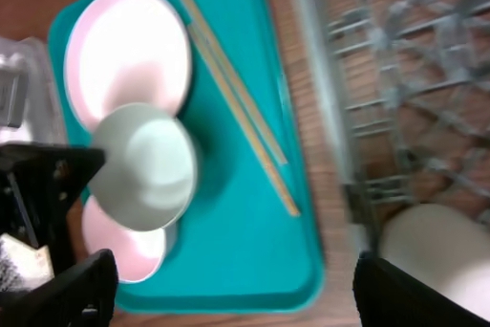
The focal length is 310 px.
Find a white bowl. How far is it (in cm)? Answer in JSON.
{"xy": [144, 182], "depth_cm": 33.3}
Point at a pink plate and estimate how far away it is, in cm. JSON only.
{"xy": [127, 54], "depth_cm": 38.7}
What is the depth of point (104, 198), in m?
0.31
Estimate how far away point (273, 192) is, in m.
0.34
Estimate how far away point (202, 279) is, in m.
0.38
